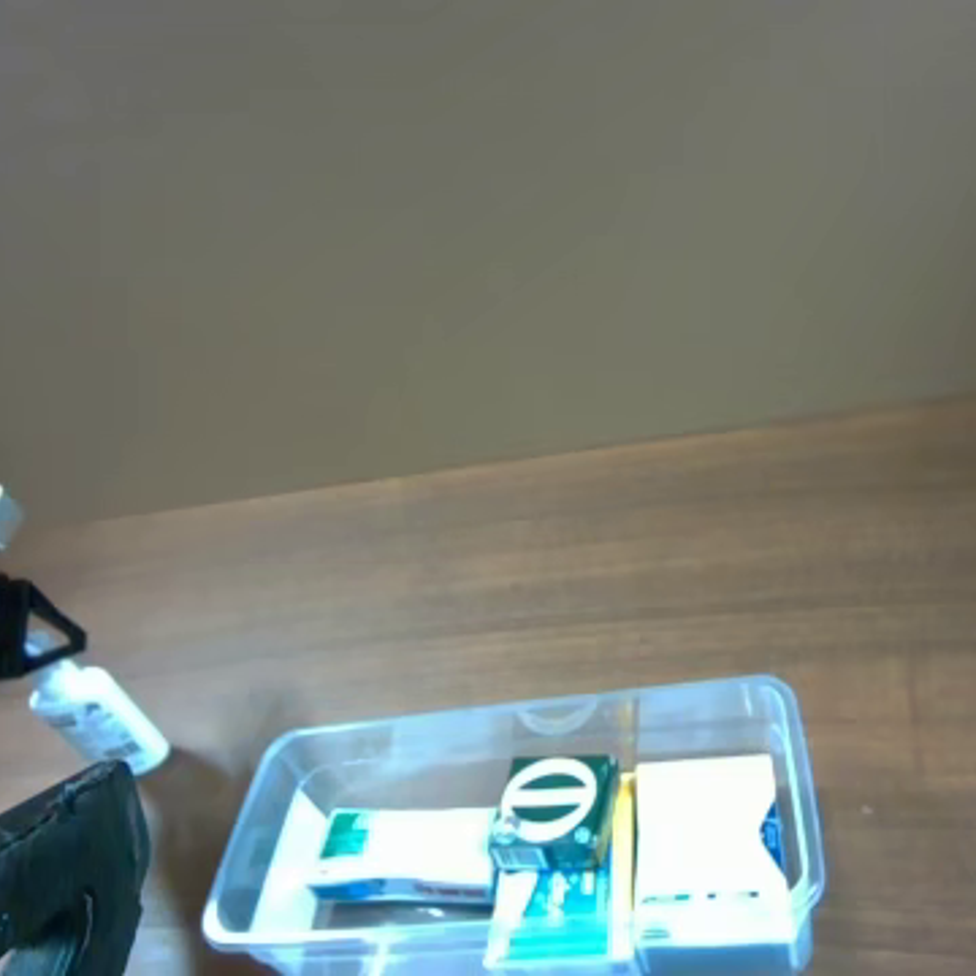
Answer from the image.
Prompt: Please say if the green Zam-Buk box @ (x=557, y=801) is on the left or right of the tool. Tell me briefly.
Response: I'd say left.

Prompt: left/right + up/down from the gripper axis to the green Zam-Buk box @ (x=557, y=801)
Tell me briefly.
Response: Go 20 millimetres left and 297 millimetres down.

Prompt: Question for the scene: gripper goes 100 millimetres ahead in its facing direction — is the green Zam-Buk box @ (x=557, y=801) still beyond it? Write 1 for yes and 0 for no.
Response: 1

